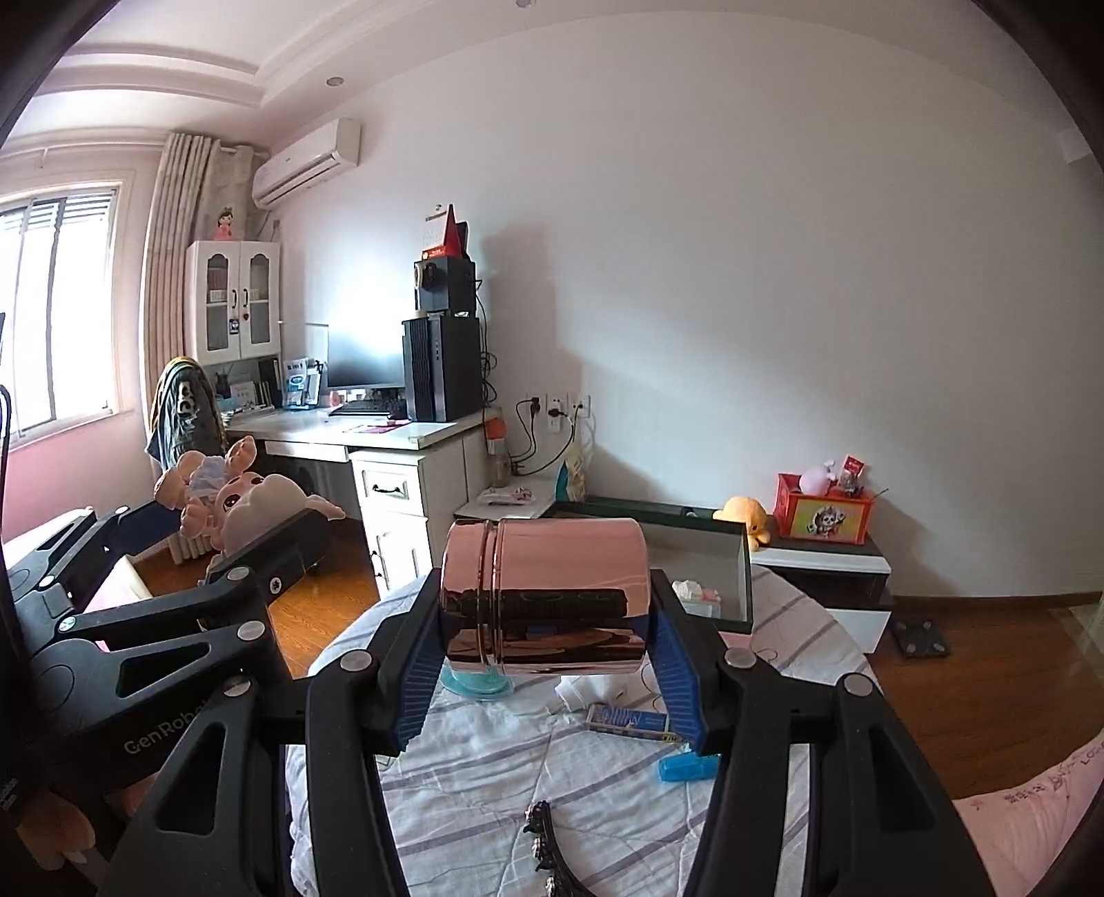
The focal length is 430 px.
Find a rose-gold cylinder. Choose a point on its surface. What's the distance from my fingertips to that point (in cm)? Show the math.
Where the fingertips would meet: at (547, 590), depth ≈ 12.9 cm
Rose-gold cylinder: at (538, 596), depth ≈ 9.4 cm
Ahead = object depth − fingertip depth = 9.4 − 12.9 = -3.5 cm
Right of the fingertips ≈ -0.2 cm
Down from the fingertips ≈ -0.9 cm
Distance = √(ahead² + right² + down²) = √((-3.5)² + (-0.2)² + (-0.9)²) = 3.6 cm
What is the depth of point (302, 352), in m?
2.023
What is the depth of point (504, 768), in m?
0.259
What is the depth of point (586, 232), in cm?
138.1
